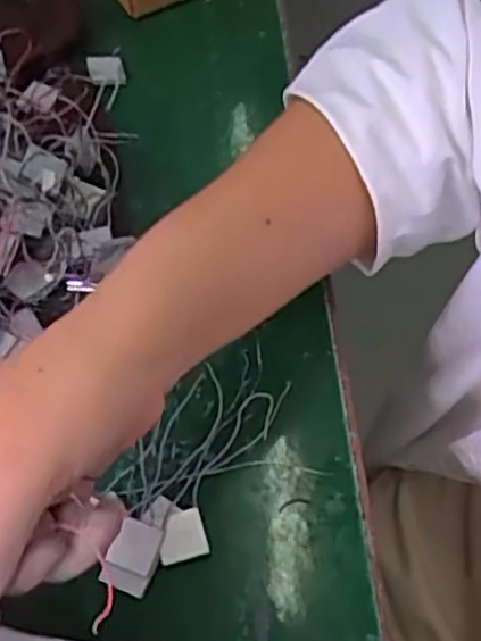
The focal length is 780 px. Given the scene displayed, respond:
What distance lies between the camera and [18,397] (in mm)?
237

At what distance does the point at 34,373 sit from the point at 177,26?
0.33 meters

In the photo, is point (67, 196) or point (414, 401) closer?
point (67, 196)

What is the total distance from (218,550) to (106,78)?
0.943 ft

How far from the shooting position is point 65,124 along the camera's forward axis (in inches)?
16.73

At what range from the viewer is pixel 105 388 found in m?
0.24

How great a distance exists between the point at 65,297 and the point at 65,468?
16.1 cm

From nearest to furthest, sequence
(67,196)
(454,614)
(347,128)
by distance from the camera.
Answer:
(347,128) < (67,196) < (454,614)

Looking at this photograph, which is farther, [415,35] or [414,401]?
[414,401]

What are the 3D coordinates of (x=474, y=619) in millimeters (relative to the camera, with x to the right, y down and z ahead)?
(139, 178, 447)

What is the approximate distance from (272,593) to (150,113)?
27.9cm

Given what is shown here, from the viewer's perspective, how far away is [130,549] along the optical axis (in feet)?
1.04

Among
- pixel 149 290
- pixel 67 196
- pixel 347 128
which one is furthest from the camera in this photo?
pixel 67 196

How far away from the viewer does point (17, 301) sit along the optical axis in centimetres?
38.1

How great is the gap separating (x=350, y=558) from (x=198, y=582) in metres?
0.06

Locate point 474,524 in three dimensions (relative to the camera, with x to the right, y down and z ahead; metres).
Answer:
(0.139, 0.122, 0.450)

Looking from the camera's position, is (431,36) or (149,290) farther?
(431,36)

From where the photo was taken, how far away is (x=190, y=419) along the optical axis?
361 millimetres

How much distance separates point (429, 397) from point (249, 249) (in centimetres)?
19.2

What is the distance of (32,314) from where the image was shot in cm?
38.6

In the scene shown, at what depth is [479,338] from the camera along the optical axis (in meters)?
0.38

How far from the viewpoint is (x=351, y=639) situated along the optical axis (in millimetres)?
303

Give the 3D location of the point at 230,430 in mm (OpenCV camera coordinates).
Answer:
(-4, 50, 349)
